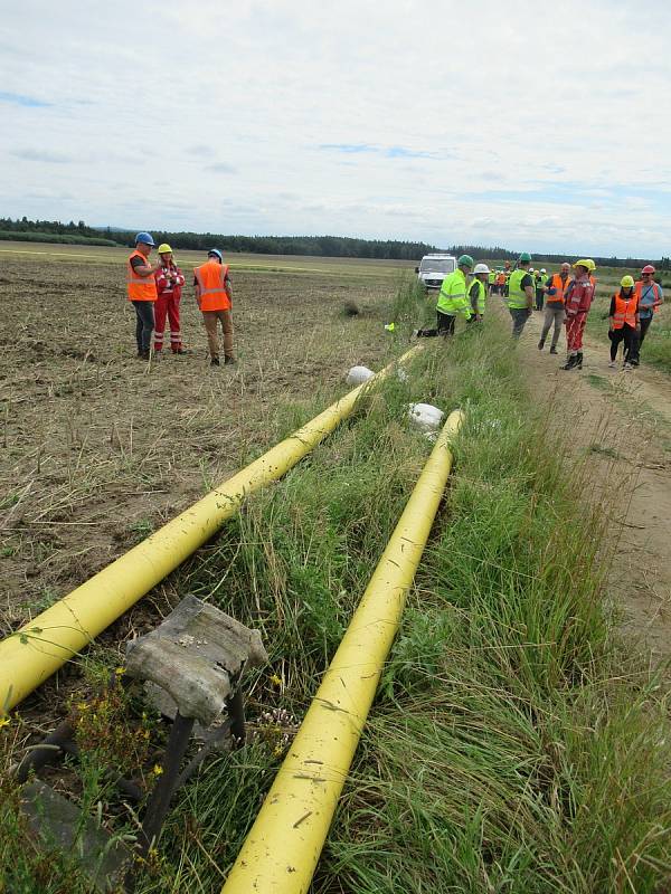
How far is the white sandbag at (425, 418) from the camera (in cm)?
627.3
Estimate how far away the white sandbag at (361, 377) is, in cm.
799.6
